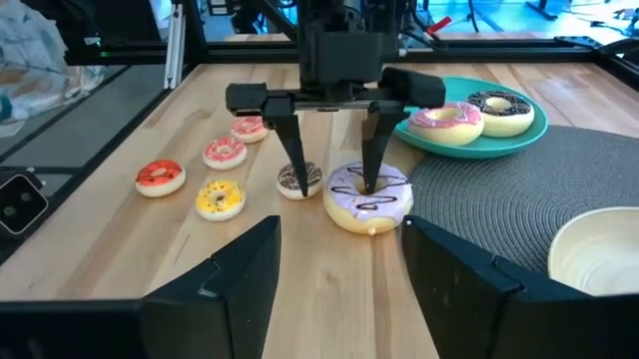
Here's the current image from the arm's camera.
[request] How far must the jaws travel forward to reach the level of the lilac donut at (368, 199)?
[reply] The lilac donut at (368, 199): 164 mm.
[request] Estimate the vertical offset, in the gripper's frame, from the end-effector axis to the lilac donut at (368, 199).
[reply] Go 63 mm down.
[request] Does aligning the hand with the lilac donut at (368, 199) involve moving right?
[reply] yes
